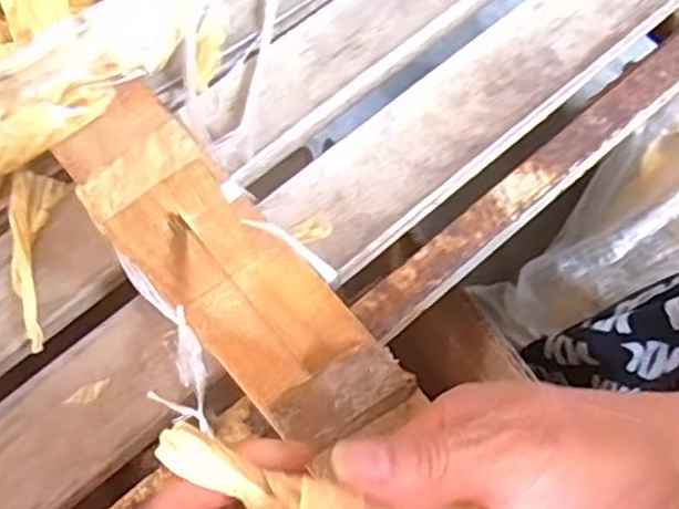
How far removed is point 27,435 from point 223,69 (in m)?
0.212

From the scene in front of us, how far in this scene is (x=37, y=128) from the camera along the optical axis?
35.1 cm

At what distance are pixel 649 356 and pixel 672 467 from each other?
0.777 ft

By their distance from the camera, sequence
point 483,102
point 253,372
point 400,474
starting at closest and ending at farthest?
1. point 400,474
2. point 253,372
3. point 483,102

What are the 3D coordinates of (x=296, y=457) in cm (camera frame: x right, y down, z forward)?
(-1.4, 6.6, 23.5)

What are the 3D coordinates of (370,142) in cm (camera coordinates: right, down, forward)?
(1.7, -6.0, 38.5)

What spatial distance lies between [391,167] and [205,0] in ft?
0.495

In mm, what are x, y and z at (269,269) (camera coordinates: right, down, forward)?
(-32, 7, 333)

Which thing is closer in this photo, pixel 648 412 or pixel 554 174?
pixel 648 412

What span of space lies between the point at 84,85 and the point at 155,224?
13.3 cm

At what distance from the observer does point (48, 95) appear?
0.344 meters

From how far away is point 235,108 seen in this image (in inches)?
15.56

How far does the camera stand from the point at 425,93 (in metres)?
0.396

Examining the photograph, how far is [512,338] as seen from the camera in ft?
2.214

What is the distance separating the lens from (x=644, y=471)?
0.220 metres

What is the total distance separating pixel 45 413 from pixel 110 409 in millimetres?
29

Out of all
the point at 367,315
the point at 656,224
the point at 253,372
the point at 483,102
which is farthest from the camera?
the point at 656,224

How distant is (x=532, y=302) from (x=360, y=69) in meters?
0.336

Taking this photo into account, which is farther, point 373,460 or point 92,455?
point 92,455

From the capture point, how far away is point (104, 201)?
239 mm

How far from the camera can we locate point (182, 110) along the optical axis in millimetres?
390

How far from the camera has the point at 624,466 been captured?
21.9cm

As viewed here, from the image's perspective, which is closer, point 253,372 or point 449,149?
point 253,372
